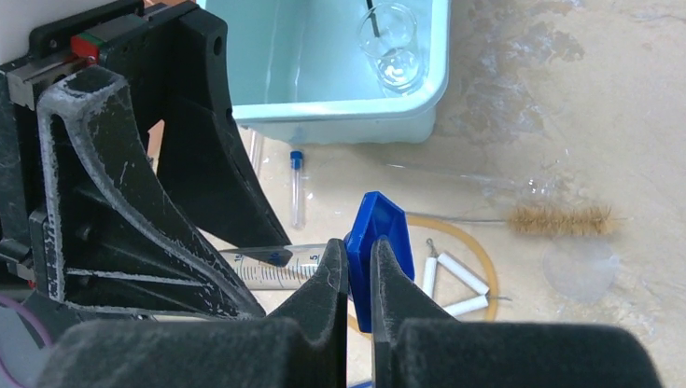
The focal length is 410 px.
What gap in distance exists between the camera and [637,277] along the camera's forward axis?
33.6cm

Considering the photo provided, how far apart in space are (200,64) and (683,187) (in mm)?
400

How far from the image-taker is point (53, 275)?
0.152m

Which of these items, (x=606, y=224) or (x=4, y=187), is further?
(x=606, y=224)

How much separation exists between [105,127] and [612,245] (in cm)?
39.0

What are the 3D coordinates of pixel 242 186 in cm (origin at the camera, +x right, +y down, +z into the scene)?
(-4.6, -0.4, 18.9)

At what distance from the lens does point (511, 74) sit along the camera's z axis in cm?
40.6

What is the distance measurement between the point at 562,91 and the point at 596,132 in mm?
52

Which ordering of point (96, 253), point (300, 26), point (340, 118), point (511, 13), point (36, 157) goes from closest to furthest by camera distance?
1. point (36, 157)
2. point (96, 253)
3. point (340, 118)
4. point (511, 13)
5. point (300, 26)

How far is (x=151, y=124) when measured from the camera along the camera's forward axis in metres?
0.170

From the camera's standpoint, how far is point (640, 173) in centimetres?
35.1

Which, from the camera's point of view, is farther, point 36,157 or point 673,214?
point 673,214

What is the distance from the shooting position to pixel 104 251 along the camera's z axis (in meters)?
0.159

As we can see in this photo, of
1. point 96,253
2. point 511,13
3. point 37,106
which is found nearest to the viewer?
point 37,106

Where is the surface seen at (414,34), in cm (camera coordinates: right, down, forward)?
(7.9, -17.5, 44.3)

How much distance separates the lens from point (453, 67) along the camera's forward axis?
42.7 cm

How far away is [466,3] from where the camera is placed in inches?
17.18

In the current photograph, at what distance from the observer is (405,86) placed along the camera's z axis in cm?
43.5

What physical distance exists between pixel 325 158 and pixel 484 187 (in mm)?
173

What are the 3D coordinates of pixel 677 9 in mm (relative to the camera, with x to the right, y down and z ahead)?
(318, -175, 368)

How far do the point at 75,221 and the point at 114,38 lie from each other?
63mm

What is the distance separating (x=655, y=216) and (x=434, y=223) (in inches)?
7.69

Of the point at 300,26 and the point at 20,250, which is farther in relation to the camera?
the point at 300,26
